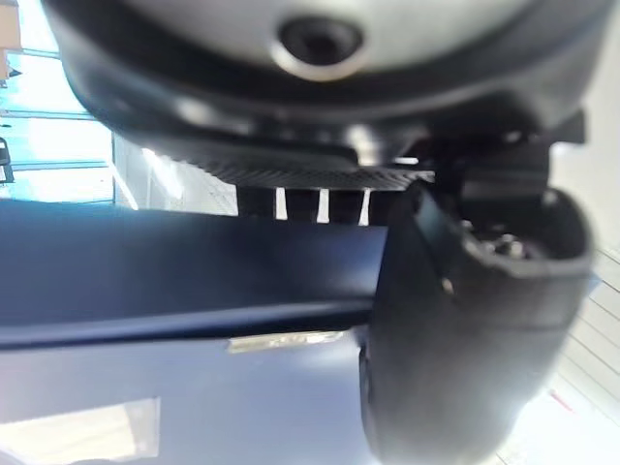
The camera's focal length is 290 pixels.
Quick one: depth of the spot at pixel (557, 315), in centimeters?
It's roughly 4.7 centimeters from the lens.

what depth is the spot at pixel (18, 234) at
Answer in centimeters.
Estimated at 6.2 centimeters.

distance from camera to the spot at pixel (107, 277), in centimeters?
Its depth is about 6.4 centimeters.

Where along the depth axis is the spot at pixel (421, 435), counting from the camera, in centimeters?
Maybe 6.7 centimeters.

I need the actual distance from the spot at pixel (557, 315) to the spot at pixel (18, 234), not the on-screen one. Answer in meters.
0.107 meters or so.

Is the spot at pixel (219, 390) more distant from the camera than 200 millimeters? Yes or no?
no

